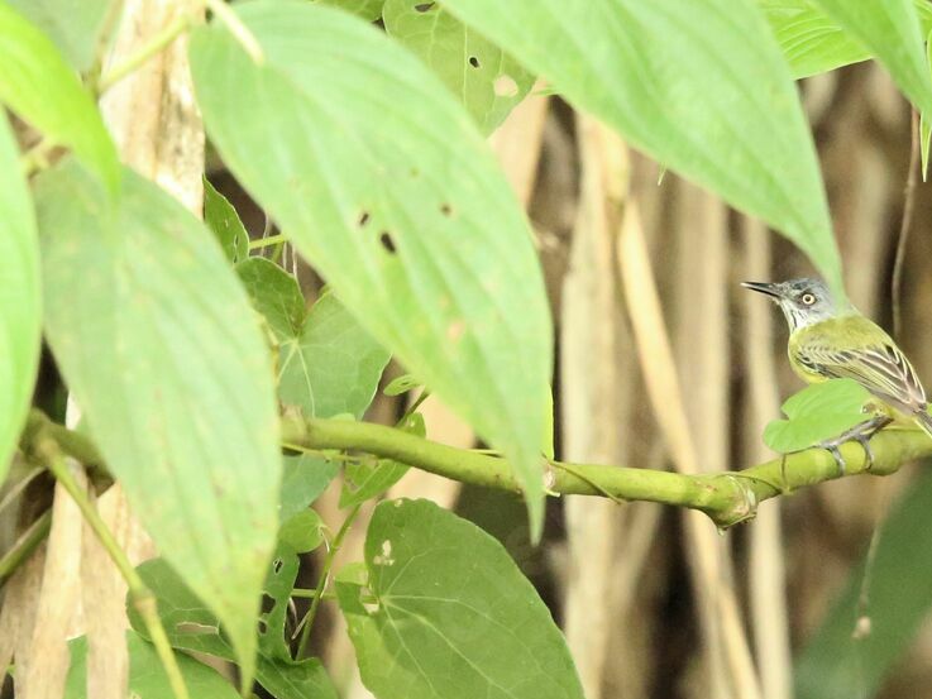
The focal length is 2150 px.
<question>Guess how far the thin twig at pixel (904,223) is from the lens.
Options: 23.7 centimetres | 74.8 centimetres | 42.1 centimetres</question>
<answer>74.8 centimetres</answer>
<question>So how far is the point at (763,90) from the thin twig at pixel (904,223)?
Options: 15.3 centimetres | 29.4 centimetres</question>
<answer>29.4 centimetres</answer>
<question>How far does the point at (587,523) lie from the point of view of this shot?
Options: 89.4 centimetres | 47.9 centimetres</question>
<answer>89.4 centimetres</answer>
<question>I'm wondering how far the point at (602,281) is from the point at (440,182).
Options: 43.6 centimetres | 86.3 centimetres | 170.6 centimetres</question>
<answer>43.6 centimetres</answer>
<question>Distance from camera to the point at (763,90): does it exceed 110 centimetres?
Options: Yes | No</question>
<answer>No</answer>
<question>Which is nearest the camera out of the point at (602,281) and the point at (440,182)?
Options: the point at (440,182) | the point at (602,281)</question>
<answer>the point at (440,182)</answer>
